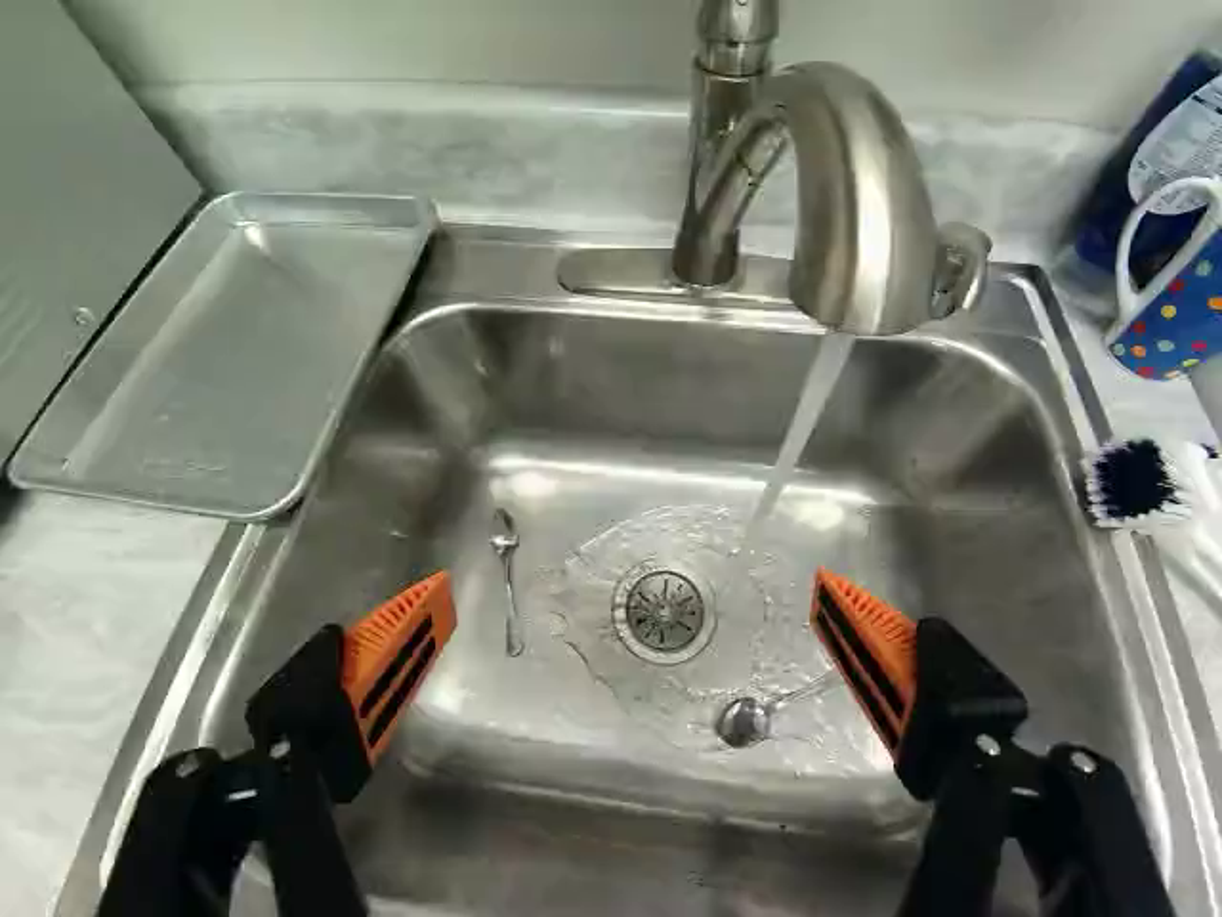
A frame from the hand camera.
Suppose someone at the camera is told the faucet is leftward of the drain. Were they told the truth? Answer in JSON. -> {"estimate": "no"}
Would the horizontal pixel coordinate of the centre be smaller than that of the faucet? Answer in JSON. -> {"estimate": "yes"}
Turn the image upside down: which of the drain or the faucet would now appear lower? Answer in JSON. -> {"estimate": "the faucet"}
Scanning this photo from bottom to top, which do you reach first, the drain or the faucet? Answer in JSON. -> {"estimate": "the drain"}
